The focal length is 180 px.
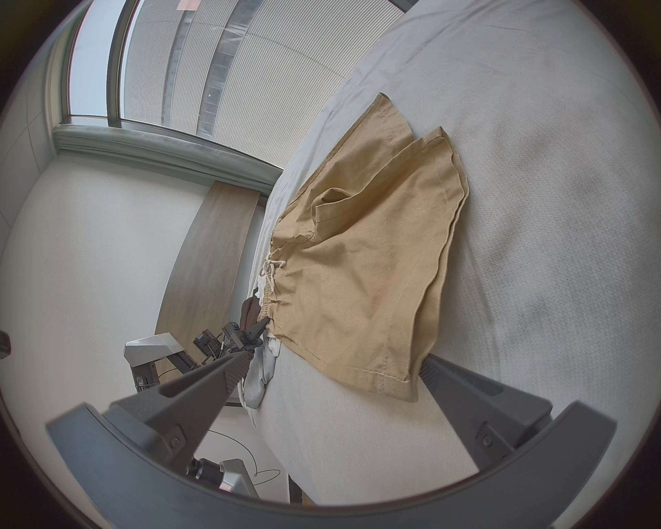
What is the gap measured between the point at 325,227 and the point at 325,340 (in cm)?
16.7

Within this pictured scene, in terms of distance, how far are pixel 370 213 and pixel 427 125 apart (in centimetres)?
13.6

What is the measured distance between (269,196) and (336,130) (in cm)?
108.5

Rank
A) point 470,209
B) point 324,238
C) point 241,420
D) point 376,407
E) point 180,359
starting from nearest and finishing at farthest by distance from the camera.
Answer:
point 470,209 < point 376,407 < point 324,238 < point 180,359 < point 241,420

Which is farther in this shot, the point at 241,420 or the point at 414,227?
the point at 241,420

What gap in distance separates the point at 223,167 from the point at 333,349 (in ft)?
4.596

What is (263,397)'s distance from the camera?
1.395ft

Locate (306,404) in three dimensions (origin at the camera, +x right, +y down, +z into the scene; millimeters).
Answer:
(-39, 230, 247)

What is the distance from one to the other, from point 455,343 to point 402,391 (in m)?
0.053

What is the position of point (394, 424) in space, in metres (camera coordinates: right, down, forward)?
(0.059, 0.145, 0.123)

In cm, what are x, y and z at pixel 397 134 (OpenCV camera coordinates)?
(8.0, -15.4, 17.4)

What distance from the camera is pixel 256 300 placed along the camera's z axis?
23.45 inches

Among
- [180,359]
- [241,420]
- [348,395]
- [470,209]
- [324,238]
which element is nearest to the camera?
[470,209]

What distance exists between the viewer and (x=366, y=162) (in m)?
0.216

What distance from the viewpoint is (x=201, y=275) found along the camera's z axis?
36.04 inches

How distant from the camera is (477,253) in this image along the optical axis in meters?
0.108

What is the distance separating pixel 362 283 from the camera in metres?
0.203

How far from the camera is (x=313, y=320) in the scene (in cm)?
29.9

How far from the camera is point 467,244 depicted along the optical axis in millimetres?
116

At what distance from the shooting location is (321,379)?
0.775 feet

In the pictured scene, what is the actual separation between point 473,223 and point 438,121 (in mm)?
140

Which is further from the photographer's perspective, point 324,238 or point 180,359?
point 180,359

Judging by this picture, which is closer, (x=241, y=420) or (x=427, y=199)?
(x=427, y=199)
